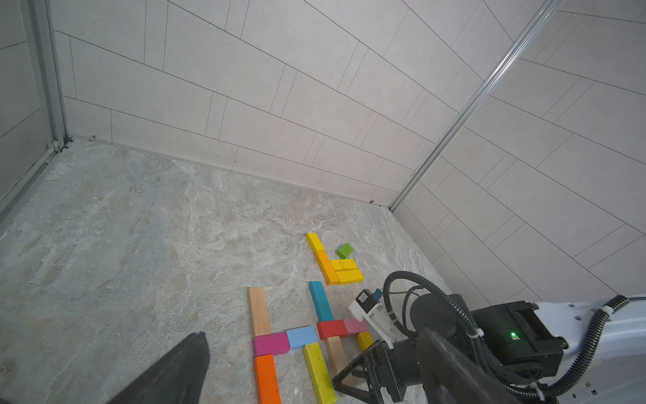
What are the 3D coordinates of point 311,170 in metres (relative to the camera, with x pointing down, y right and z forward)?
(-0.143, -0.009, 0.837)

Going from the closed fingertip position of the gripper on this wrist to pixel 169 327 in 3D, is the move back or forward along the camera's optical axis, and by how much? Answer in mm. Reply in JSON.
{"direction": "forward", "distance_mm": 235}

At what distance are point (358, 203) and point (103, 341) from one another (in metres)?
0.844

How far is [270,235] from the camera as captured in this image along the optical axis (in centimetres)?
56.8

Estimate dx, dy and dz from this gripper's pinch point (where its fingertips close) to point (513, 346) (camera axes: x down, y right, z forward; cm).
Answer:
(9.6, 23.2, 16.6)

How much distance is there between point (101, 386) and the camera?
10.27 inches

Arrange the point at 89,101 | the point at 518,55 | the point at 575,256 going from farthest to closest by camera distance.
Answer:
the point at 518,55 > the point at 575,256 > the point at 89,101

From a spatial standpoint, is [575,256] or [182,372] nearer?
[182,372]

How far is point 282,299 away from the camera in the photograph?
45.7cm

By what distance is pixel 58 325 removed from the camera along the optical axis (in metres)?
0.280

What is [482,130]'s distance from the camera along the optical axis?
2.817 feet

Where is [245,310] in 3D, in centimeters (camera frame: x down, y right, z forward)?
(16.4, -12.1, 40.1)

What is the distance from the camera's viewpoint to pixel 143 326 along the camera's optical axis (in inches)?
12.51

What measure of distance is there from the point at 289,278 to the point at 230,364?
0.193m

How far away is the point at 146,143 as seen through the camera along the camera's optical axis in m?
0.594

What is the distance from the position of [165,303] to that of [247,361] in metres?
0.154

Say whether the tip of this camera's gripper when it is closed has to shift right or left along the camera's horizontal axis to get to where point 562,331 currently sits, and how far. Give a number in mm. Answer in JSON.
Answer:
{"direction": "right", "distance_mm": 287}

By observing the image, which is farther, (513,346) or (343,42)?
(343,42)

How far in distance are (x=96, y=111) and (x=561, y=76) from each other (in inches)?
50.65

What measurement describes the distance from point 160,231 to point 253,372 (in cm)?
29.5

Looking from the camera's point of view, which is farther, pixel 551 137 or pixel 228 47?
pixel 551 137

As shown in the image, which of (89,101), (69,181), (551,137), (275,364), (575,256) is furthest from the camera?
(551,137)

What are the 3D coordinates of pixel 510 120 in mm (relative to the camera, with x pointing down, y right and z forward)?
(-300, 689, 790)

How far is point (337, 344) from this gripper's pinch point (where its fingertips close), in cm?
38.8

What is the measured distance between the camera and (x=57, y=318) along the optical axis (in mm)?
284

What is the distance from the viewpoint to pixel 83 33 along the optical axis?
1.439 ft

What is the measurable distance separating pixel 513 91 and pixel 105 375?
1232 millimetres
